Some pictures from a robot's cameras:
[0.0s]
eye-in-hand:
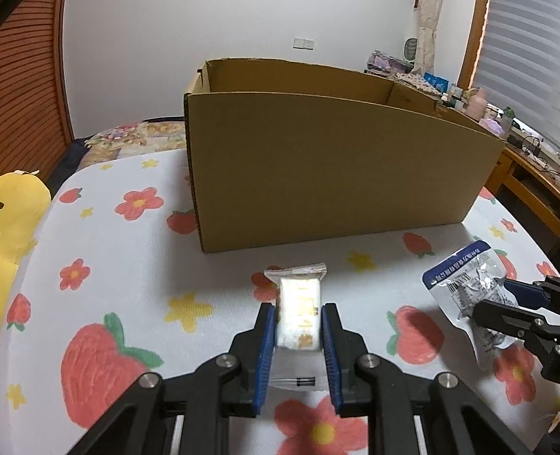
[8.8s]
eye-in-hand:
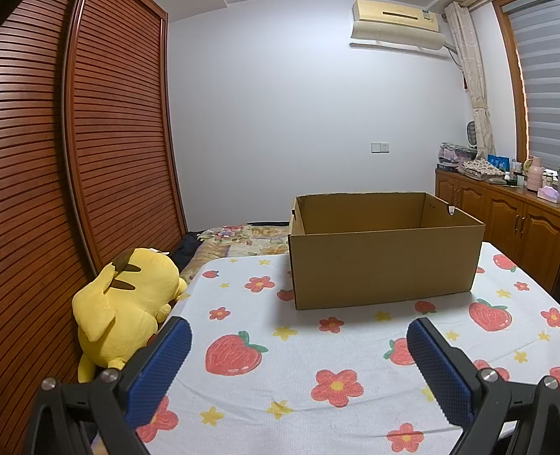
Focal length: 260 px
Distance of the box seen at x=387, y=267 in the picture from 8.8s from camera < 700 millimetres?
Yes
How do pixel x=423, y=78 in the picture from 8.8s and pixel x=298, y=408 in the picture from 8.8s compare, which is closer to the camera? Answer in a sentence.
Pixel x=298, y=408 in the picture from 8.8s is nearer.
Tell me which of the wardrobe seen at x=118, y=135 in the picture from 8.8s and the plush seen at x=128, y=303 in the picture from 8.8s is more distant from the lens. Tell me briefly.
The wardrobe.
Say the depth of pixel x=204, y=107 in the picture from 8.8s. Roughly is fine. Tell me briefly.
Approximately 2054 millimetres.
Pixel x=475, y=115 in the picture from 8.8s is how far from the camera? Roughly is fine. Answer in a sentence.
Its depth is about 1590 millimetres.
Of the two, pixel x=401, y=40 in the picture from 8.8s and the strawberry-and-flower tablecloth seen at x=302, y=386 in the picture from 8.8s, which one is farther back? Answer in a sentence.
That's pixel x=401, y=40 in the picture from 8.8s.
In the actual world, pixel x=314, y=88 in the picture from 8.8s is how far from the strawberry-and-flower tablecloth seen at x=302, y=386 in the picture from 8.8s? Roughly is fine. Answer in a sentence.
The distance is about 2224 millimetres.
